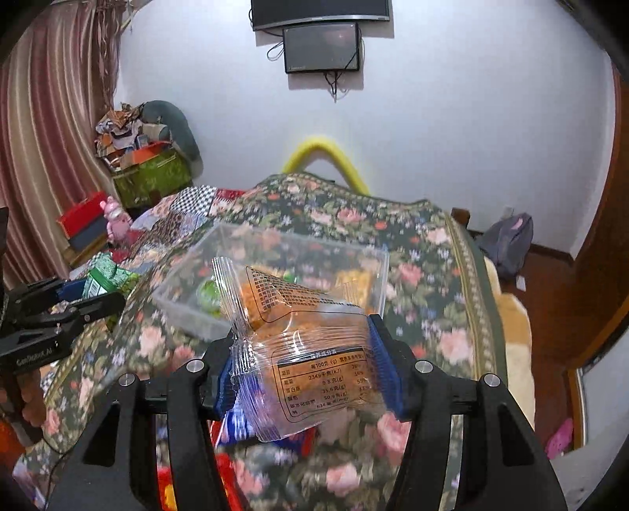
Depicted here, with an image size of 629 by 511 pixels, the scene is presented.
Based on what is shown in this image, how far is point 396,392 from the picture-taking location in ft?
0.22

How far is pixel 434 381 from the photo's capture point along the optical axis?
6.4 centimetres

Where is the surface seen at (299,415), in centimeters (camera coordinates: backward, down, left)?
(-8.0, 5.9, 0.3)

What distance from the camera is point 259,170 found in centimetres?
149.9

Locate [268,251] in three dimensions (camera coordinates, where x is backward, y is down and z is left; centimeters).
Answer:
(-35.6, -1.4, 5.7)

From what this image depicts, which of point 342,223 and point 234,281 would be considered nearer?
point 234,281

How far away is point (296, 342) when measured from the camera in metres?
0.09

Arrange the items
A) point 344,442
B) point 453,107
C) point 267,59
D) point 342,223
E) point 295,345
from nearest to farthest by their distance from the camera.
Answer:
1. point 295,345
2. point 344,442
3. point 342,223
4. point 453,107
5. point 267,59

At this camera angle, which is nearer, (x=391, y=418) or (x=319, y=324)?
(x=319, y=324)

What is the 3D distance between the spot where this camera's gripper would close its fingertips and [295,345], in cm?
4.2

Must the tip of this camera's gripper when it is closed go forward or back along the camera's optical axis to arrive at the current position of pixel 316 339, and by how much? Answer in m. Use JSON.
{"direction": "back", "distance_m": 0.040}

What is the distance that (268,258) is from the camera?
365 millimetres

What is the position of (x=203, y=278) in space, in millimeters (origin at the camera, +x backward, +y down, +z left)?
(-333, 25, 151)

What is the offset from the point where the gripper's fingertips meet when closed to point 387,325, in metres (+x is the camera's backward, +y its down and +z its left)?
(-0.166, 0.047, -0.102)

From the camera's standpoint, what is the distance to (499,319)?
27.5 centimetres

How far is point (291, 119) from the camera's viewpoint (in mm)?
1236

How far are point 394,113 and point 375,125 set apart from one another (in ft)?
0.42

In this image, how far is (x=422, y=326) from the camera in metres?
0.29

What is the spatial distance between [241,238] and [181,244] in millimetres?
247

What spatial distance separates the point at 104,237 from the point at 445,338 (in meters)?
1.26

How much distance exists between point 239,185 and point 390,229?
136.9cm

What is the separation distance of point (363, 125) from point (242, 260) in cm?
114.4

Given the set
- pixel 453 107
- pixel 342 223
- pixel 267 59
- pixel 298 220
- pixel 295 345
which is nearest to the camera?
pixel 295 345

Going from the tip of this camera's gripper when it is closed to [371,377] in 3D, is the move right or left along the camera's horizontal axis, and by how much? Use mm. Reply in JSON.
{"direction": "right", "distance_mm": 27}

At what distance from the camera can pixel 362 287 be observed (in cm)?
27.2

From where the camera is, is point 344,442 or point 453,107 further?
point 453,107

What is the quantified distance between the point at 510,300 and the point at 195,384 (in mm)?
462
